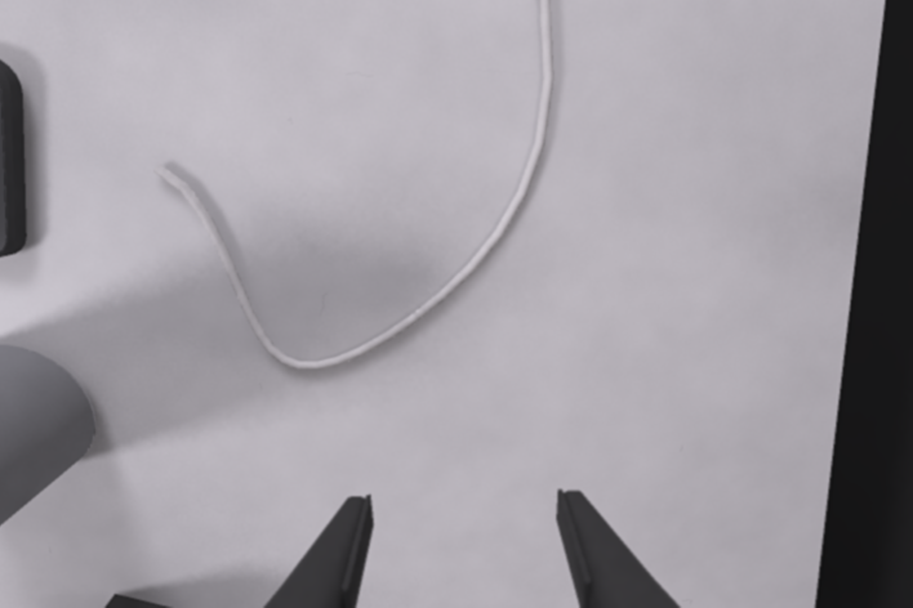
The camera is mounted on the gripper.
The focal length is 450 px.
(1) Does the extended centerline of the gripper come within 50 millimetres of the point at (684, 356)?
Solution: No.
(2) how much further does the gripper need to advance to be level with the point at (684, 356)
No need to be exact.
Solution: 11 centimetres.
